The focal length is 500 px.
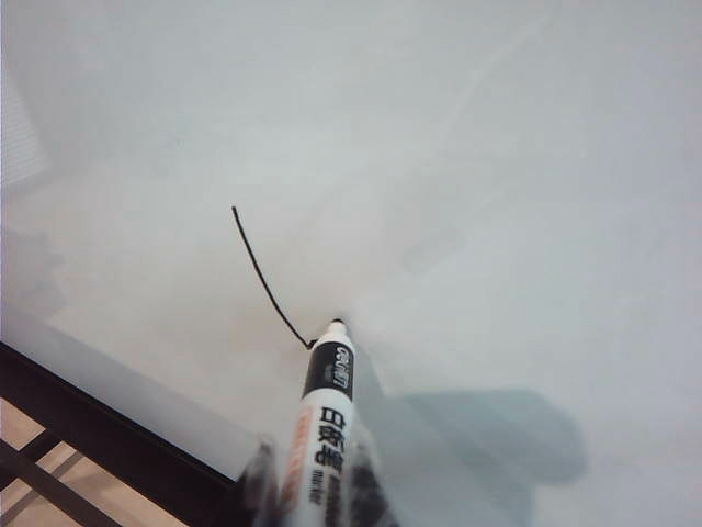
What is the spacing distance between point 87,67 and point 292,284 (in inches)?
4.70

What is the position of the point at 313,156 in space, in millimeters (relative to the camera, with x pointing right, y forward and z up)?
(-14, 160, 34)

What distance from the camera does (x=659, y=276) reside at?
4.67 inches

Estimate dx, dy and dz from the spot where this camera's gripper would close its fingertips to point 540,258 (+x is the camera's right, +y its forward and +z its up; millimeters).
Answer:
(58, 38, 38)

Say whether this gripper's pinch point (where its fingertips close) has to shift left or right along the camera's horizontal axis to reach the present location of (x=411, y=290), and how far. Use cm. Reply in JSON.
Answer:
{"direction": "right", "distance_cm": 2.7}

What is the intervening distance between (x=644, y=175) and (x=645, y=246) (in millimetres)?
18

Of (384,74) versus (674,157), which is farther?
(384,74)

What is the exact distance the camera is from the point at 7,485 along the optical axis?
99.5 cm

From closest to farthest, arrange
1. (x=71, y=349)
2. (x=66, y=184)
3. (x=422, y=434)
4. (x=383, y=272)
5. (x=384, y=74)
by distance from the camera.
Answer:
(x=384, y=74), (x=383, y=272), (x=422, y=434), (x=66, y=184), (x=71, y=349)

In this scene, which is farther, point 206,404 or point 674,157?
point 206,404

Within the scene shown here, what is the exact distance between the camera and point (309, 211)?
0.174m

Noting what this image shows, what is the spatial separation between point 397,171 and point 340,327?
6.2 cm

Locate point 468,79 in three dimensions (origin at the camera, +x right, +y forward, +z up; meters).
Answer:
(0.027, 0.121, 0.044)

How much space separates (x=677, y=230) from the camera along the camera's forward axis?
111mm

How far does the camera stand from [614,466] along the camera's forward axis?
0.154 m

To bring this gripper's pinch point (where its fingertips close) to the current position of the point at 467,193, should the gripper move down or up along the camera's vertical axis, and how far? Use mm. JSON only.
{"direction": "up", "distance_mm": 56}

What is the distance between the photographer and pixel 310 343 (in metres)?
0.209

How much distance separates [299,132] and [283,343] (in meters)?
0.103

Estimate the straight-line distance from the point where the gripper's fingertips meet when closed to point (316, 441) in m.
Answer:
0.018

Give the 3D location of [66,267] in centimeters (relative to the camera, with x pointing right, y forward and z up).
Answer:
(-18.3, 31.5, -0.3)

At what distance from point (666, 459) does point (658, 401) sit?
0.071 feet

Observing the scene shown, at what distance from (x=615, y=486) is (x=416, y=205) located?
10.9cm

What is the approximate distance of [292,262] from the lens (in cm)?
19.3

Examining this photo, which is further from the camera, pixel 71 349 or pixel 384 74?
pixel 71 349

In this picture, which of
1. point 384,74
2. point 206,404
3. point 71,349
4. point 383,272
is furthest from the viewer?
point 71,349

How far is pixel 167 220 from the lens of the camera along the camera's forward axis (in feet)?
0.740

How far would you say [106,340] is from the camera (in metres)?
0.342
